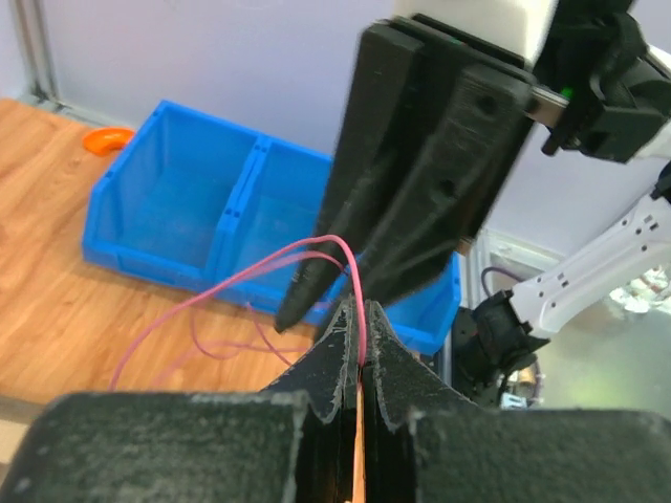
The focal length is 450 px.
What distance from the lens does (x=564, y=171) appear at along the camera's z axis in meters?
0.748

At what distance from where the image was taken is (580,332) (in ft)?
2.467

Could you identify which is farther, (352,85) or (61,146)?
(61,146)

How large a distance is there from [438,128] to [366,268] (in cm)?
5.7

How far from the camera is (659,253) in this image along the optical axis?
16.64 inches

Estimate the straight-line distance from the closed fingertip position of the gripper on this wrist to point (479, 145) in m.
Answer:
0.070

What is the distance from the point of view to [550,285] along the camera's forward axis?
50.3 cm

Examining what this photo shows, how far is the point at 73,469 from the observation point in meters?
0.032

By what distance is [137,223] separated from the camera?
640mm

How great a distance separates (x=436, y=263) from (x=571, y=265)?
1.190ft

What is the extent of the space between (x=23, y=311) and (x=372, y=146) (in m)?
0.517

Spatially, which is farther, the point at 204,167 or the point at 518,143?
the point at 204,167

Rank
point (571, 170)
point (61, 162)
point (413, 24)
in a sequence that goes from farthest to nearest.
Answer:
point (571, 170), point (61, 162), point (413, 24)

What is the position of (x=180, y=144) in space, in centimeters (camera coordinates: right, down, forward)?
(-23.0, -16.1, 69.4)

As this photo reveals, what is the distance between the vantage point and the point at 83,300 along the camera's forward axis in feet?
1.815

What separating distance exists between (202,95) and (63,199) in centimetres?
26.9

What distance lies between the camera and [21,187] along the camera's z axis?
2.067 ft

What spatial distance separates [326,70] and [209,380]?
1.557ft

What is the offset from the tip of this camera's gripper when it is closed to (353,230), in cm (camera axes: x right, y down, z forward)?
(-0.1, -2.7, 3.4)

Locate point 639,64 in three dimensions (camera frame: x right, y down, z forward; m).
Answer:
(0.165, -0.102, 0.234)

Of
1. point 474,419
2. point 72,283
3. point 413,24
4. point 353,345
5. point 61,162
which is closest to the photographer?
point 474,419

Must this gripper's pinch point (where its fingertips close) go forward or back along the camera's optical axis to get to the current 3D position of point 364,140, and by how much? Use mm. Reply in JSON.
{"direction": "forward", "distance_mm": 24}

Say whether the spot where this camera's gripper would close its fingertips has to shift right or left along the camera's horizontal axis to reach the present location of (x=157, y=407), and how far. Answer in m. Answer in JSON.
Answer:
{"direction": "left", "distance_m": 0.022}

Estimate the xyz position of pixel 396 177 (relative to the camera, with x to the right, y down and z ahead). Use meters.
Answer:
(0.026, -0.031, 0.191)

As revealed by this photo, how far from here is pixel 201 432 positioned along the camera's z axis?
33 millimetres

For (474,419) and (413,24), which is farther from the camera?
(413,24)

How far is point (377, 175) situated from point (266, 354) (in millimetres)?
438
